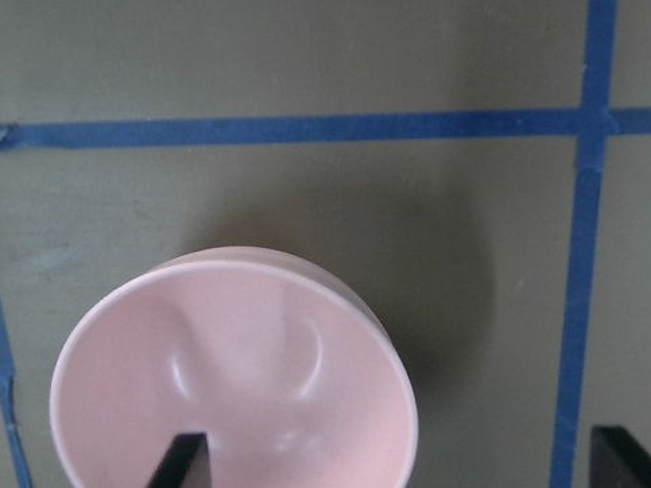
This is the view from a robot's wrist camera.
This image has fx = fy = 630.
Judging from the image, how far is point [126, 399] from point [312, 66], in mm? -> about 140mm
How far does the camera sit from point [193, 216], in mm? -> about 240mm
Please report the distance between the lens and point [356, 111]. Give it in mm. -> about 222mm
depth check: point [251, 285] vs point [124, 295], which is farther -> point [251, 285]
